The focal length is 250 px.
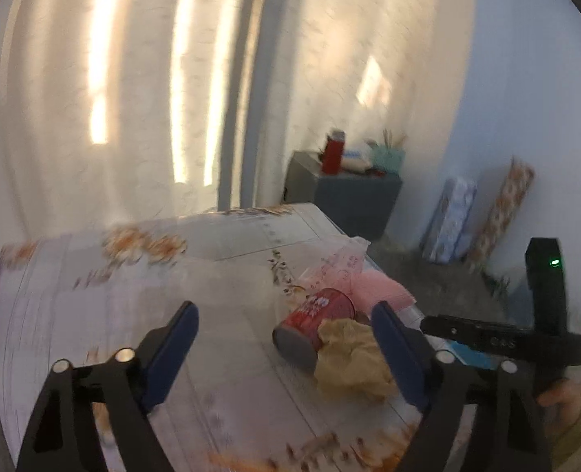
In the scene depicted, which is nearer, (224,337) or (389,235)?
(224,337)

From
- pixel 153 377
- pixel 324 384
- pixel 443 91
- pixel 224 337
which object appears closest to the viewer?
pixel 153 377

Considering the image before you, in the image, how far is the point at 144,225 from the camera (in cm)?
42.3

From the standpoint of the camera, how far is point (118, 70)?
58.4 centimetres

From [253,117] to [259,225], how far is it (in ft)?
2.011

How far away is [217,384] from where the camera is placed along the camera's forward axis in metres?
0.228

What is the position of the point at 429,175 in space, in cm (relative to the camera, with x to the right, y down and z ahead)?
(75.5, -33.2, 118.9)

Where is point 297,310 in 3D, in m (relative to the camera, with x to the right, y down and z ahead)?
(0.008, 0.085, 0.278)

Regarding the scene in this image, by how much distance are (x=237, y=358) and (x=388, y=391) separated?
0.565 ft

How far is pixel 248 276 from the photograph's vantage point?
371mm

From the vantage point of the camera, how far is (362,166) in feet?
3.667

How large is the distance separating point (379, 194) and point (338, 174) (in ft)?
0.888

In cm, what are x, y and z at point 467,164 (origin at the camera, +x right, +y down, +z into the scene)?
(104.9, -42.8, 117.1)

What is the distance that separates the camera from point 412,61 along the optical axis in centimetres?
105.0

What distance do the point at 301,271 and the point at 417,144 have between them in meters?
1.210

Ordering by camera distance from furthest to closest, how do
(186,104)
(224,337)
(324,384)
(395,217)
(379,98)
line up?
(395,217)
(379,98)
(186,104)
(224,337)
(324,384)

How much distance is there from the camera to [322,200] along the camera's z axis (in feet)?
3.512

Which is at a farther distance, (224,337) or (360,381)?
(224,337)

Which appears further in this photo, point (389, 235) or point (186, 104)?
point (389, 235)

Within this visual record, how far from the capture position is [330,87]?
41.35 inches

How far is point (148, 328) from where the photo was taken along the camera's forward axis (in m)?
0.261

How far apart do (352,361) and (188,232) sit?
34.6 cm

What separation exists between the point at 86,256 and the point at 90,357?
202 millimetres
